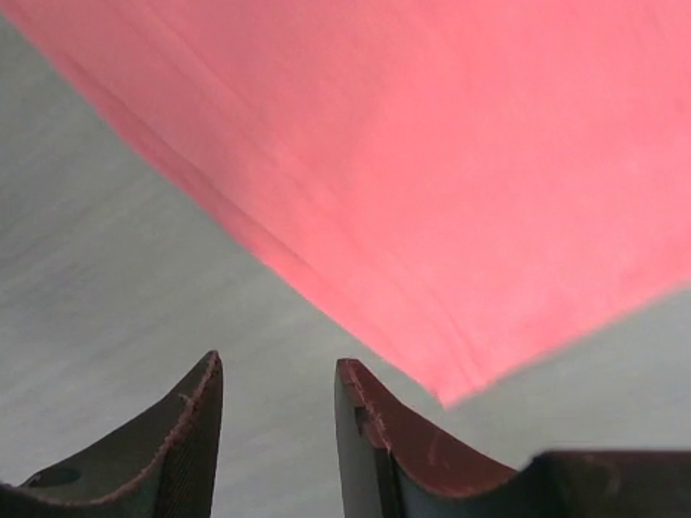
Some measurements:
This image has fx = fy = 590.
[request] The surface at (x=54, y=435) vs the surface at (x=452, y=250): is the first one nearer the camera? Reply YES or NO.
[reply] NO
[request] Distance of the surface at (x=14, y=276) from the lens?
[reply] It's roughly 17.5 cm from the lens.
[request] Which one's further back, the surface at (x=543, y=438) or the surface at (x=565, y=76)?
[reply] The surface at (x=543, y=438), by depth.
[request] Give the depth of the surface at (x=352, y=115) relative to the camera.
[reply] It's roughly 14.9 cm from the lens.
